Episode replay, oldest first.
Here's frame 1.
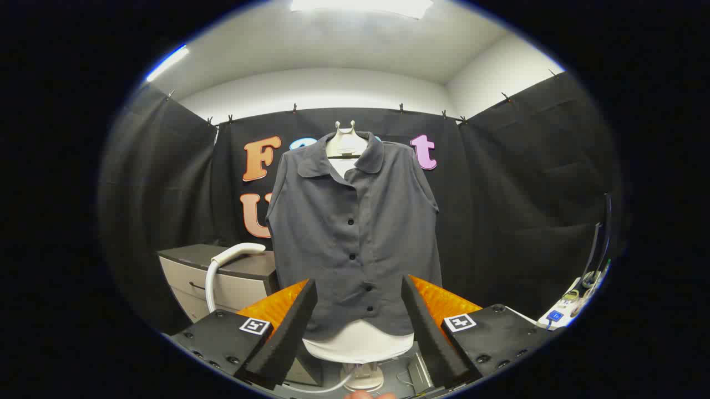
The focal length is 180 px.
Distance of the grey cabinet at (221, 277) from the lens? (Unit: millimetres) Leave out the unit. 380
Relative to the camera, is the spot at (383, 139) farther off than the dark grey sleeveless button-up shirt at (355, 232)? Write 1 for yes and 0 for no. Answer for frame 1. 1
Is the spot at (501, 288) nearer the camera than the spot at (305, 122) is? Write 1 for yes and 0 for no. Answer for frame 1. 1
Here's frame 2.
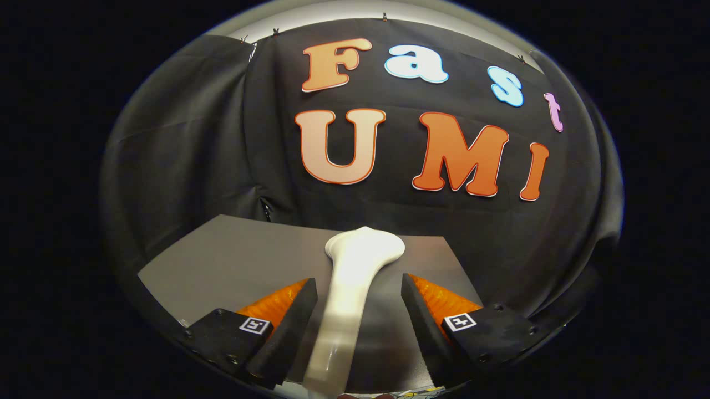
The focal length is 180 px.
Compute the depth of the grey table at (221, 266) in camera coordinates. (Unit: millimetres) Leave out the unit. 206
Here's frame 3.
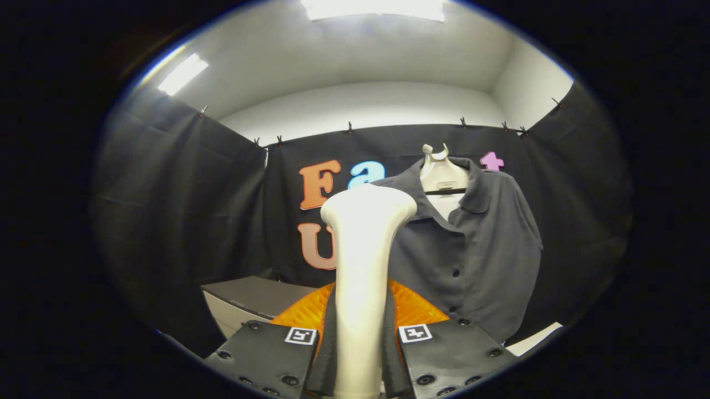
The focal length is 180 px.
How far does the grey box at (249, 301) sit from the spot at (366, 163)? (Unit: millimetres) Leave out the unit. 1046
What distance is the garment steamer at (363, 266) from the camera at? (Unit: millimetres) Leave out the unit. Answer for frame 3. 118
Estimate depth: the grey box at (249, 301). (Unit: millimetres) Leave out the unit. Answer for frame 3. 418
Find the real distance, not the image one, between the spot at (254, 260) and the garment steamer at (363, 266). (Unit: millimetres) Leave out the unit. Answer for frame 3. 1176
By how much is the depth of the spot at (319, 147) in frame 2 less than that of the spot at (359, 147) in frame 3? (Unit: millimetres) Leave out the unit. 519
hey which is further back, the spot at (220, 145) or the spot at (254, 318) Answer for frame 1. spot at (220, 145)
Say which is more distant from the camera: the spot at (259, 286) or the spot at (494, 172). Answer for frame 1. spot at (494, 172)
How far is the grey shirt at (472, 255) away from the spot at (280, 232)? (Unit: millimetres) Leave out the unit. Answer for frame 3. 1151
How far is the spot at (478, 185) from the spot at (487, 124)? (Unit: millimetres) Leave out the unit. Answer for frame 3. 1238
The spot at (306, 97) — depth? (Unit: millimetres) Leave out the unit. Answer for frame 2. 579
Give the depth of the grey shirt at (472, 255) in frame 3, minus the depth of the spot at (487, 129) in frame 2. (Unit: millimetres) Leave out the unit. -185
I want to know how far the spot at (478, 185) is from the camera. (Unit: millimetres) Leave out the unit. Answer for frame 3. 333
